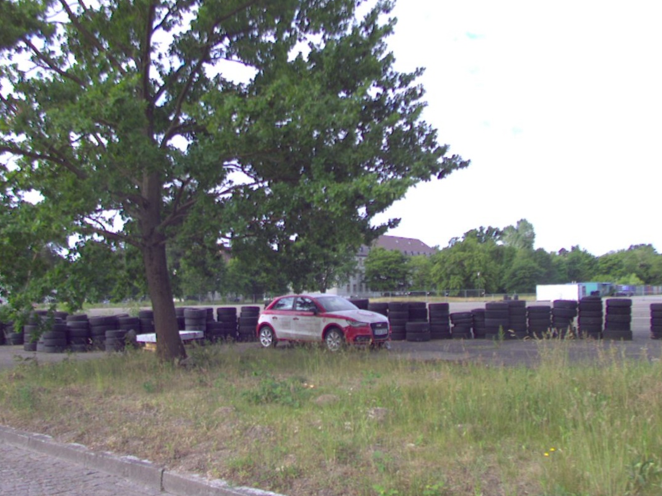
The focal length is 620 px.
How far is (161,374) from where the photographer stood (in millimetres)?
9427

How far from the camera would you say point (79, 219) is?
8.18 meters

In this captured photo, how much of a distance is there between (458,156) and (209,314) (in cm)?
1082

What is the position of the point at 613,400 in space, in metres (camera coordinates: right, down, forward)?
(2.52, 1.34, 5.76)

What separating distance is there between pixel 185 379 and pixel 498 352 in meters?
8.44

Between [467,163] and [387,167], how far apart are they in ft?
4.05

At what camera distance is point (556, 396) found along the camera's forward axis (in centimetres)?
621

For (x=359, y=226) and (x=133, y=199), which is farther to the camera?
(x=133, y=199)

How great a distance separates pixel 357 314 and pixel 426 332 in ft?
10.4

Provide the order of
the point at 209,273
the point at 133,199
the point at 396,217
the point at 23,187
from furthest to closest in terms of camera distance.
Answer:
the point at 209,273, the point at 23,187, the point at 396,217, the point at 133,199

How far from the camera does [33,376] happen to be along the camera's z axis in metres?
8.74

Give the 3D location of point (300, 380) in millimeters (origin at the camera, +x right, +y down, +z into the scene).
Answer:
(-435, 1801, 8551)

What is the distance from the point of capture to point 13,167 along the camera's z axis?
11.3 m

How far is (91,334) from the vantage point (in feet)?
56.6

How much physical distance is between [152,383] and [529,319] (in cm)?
1268

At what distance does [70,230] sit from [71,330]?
1119 centimetres

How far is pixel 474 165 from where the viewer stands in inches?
398

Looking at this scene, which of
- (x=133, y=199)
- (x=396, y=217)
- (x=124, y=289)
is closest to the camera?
(x=133, y=199)

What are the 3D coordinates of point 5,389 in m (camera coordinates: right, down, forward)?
(-4.53, 1.91, 8.12)

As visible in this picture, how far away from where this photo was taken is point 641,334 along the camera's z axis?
64.0 feet

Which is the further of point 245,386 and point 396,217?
point 396,217

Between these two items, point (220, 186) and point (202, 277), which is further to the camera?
point (202, 277)

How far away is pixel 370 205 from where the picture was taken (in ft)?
26.4
